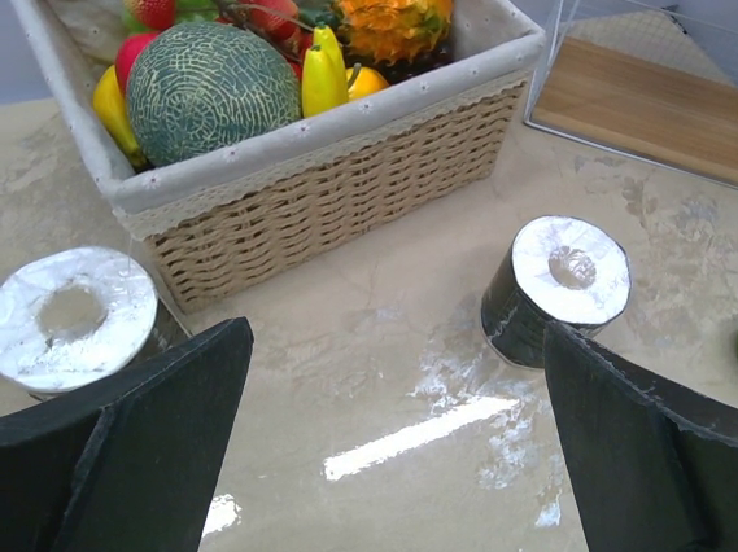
Query: Tapping the kraft roll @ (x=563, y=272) on its right side as the camera sees it: will that move the kraft roll away from the smooth yellow fruit @ (x=108, y=97)?
Result: No.
Query: An arrow in the image starts at the smooth yellow fruit @ (x=108, y=97) and ends at the kraft roll. Ignoring vertical movement, which way does it point, right or left?
Result: Right.
Query: Using top-left origin pixel coordinates, which of the smooth yellow fruit @ (x=108, y=97) or the kraft roll has the maximum vertical coordinate?
Result: The kraft roll.
Query: After turning the picture upside down, would the kraft roll end up nearer the top edge than the smooth yellow fruit @ (x=108, y=97)?
Result: Yes.
